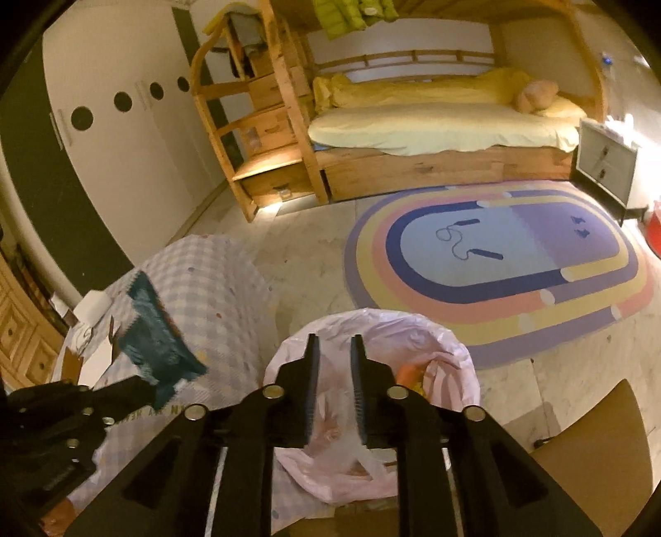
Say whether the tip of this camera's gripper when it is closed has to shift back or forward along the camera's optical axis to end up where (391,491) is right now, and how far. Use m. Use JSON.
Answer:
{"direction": "forward", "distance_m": 0.069}

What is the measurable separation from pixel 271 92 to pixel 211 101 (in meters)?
0.947

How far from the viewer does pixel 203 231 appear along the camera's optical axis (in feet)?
5.002

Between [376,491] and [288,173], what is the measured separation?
141.6cm

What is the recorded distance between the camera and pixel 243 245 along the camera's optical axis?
3.995 ft

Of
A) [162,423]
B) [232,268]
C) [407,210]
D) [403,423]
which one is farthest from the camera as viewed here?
[407,210]

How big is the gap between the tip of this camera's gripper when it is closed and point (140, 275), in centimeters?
13.8

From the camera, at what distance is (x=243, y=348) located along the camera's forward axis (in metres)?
0.329

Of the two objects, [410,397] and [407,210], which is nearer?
[410,397]

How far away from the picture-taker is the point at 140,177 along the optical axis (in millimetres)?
1165

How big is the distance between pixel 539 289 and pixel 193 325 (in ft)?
2.865

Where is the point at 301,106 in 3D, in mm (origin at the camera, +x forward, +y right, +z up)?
(993, -154, 828)

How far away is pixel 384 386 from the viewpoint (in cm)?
8.6

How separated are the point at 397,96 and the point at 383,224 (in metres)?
1.338

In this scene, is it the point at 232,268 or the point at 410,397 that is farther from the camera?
the point at 232,268

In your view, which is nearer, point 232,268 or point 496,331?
point 232,268

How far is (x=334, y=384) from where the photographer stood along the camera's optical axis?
0.435 m

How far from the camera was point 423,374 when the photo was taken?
15.31 inches

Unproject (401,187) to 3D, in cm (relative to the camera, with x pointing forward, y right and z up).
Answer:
(117.2, 33.1, 46.4)

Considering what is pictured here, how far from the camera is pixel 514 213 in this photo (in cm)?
87.1

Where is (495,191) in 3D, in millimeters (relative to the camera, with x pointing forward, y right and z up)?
(1018, 799, 447)

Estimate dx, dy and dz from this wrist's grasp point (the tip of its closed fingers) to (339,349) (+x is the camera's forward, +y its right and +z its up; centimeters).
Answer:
(28.8, 0.8, -7.8)

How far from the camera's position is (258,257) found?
1101 millimetres

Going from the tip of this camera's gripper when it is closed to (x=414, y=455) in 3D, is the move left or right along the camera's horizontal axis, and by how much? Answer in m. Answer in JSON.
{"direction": "right", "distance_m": 0.020}

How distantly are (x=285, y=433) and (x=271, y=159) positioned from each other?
4.658 feet

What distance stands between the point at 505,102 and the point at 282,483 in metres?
2.495

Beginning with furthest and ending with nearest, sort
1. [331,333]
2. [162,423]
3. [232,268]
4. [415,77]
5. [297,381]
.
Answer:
1. [415,77]
2. [232,268]
3. [331,333]
4. [162,423]
5. [297,381]
